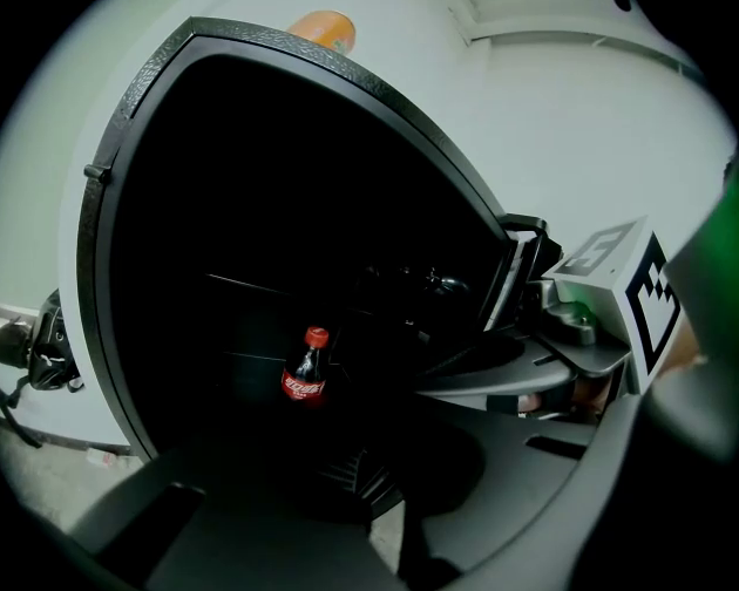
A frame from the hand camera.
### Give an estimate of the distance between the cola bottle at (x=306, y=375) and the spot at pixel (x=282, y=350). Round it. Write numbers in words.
twenty-three centimetres

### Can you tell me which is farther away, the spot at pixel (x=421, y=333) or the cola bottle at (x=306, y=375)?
the spot at pixel (x=421, y=333)

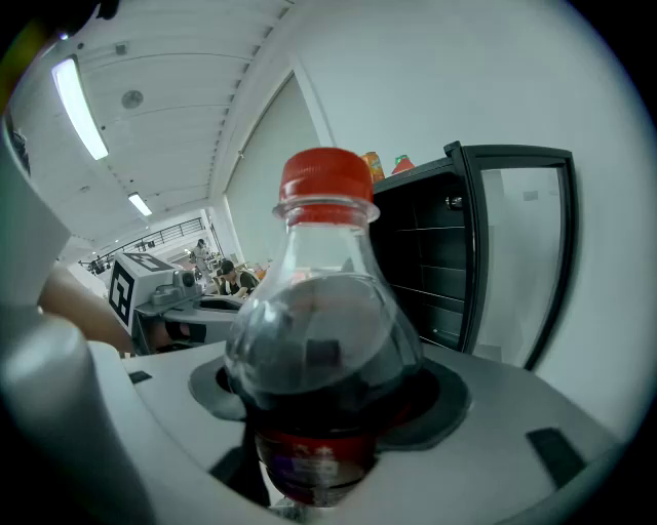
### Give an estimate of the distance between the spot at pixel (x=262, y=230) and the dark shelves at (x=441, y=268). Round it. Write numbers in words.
two hundred forty-one centimetres

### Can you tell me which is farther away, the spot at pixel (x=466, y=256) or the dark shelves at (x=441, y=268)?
the dark shelves at (x=441, y=268)

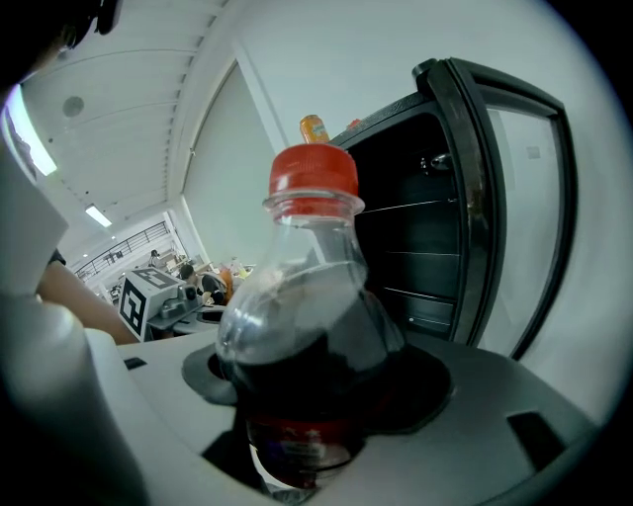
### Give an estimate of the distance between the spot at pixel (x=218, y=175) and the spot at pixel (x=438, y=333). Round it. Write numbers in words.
two hundred forty-six centimetres

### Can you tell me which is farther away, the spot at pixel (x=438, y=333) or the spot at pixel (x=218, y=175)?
the spot at pixel (x=218, y=175)

